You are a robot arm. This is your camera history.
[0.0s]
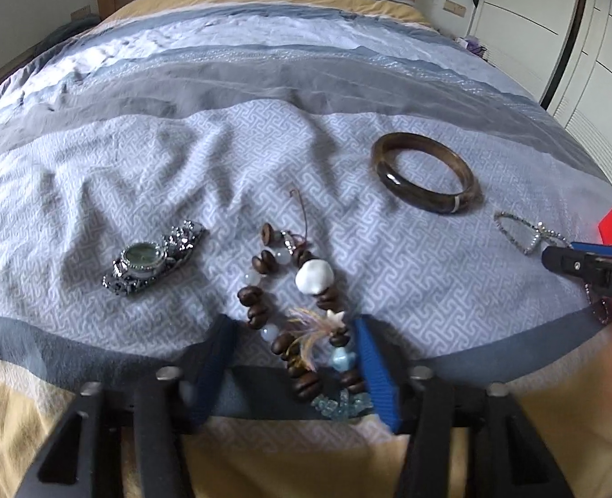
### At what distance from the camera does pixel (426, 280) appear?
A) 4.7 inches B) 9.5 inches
A

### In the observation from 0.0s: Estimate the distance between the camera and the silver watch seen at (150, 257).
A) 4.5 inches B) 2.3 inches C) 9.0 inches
A

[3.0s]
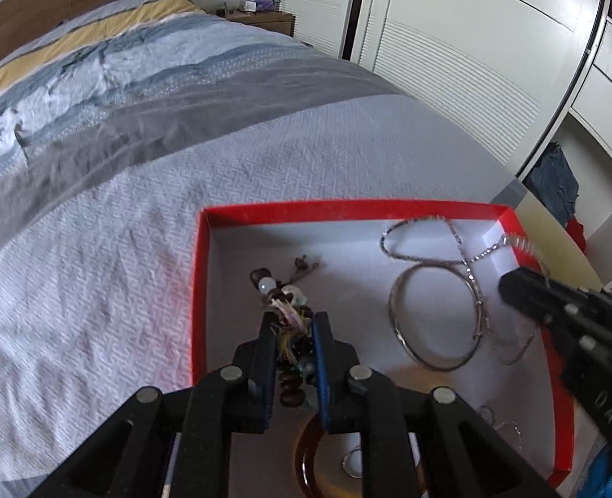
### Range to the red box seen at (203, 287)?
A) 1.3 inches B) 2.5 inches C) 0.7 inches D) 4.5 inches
D

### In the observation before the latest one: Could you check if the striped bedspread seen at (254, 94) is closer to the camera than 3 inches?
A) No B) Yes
A

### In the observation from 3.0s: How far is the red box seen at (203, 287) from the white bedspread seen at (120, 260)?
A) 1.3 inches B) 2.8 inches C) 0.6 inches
B

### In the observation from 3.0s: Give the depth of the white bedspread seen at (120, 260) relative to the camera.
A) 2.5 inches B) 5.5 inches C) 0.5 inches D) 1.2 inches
B

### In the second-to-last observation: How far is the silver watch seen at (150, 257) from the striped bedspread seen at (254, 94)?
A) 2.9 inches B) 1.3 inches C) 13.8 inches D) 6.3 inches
D

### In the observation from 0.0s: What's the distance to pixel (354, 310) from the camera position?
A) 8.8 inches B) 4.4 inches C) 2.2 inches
B

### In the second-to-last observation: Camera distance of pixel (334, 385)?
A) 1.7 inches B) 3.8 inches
B

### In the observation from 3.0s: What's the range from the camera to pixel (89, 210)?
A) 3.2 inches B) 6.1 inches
B

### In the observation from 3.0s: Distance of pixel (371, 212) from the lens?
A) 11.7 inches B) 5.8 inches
B

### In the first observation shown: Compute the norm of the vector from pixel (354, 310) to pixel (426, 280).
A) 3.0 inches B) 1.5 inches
B

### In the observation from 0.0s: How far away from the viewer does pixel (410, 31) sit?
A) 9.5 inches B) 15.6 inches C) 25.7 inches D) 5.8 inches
C

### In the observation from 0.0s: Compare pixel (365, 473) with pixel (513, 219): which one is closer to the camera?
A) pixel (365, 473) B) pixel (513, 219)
A

